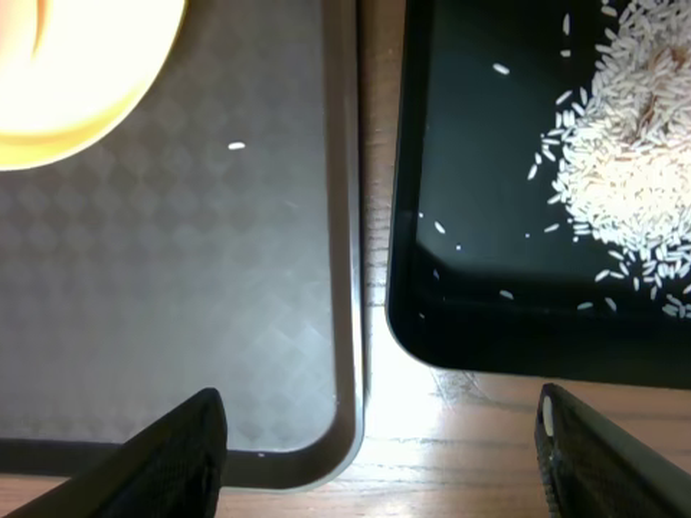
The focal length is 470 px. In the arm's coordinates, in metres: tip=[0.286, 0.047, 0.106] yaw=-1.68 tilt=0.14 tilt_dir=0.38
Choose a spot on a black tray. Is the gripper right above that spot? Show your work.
Black tray: pixel (477, 114)
Going straight down, the gripper lands at: (386, 285)
Gap right in the image ≈ 0.033 m
Gap up in the image ≈ 0.060 m
Image right, in the arm's axes = (cos(yaw), sin(yaw)) = (cos(-1.68), sin(-1.68)) = (-0.109, -0.994)
Image up, in the arm's axes = (-sin(yaw), cos(yaw)) = (0.994, -0.109)
Move = gap right × image right + gap up × image up = 0.033 × (-0.109, -0.994) + 0.060 × (0.994, -0.109) = (0.056, -0.039) m
Target = tip + move = (0.286, 0.047) + (0.056, -0.039) = (0.342, 0.008) m
Length of the move = √(0.056² + (-0.039)²) = 0.068 m
Lined up (within 0.02 m)? 0.068 ≥ 0.02, so no
